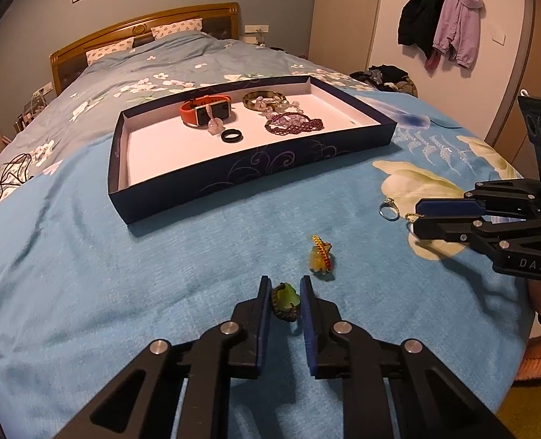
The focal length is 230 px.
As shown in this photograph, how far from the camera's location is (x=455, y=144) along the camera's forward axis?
287 millimetres

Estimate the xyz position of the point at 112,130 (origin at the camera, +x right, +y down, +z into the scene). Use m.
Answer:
(-0.333, -0.185, 0.378)

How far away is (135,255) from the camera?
0.139 metres

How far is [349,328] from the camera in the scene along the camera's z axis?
2.94 inches

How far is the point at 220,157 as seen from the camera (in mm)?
160

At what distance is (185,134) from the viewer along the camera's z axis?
24.2 centimetres

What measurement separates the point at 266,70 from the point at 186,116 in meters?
0.763

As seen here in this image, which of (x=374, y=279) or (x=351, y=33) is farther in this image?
(x=351, y=33)

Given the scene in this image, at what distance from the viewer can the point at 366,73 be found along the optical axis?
4.541 feet

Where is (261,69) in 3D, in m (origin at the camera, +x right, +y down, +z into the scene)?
(-0.045, -0.629, 0.834)

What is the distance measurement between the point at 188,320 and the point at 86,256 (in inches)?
3.95

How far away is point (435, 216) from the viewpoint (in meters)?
0.137

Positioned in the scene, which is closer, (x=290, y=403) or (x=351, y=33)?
(x=290, y=403)

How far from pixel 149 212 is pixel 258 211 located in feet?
0.276

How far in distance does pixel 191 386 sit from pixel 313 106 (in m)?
0.347

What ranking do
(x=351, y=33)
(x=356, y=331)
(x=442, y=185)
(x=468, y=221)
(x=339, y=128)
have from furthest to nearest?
(x=351, y=33), (x=339, y=128), (x=442, y=185), (x=468, y=221), (x=356, y=331)

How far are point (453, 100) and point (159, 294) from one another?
1789 millimetres

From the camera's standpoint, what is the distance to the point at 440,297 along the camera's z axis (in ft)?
0.400

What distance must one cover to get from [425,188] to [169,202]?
23.7 centimetres

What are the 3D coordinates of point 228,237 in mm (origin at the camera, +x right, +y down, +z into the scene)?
(-28, 12, 153)

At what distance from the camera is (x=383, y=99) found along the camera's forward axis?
15.12 inches

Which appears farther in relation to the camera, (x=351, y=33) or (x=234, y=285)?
(x=351, y=33)

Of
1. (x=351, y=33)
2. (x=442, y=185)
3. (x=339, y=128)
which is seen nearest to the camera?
(x=442, y=185)
